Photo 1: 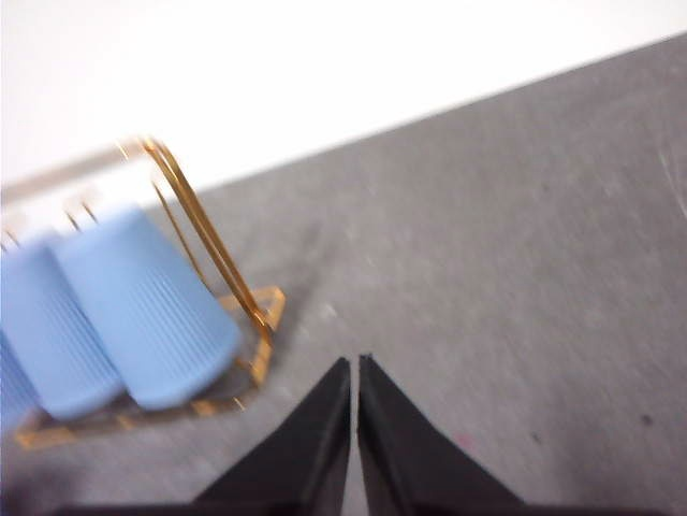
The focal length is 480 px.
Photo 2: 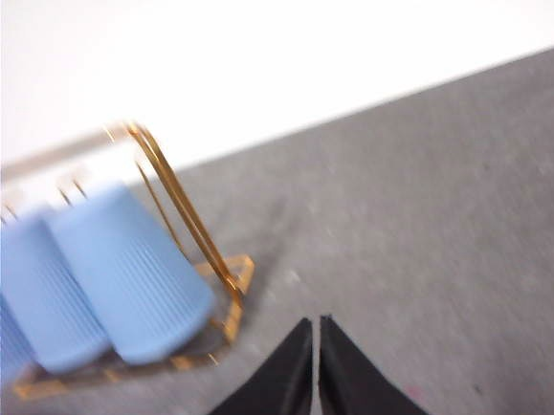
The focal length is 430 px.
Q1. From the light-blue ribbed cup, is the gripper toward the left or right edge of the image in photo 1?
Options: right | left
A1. right

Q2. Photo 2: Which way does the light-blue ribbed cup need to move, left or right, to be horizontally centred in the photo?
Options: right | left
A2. right

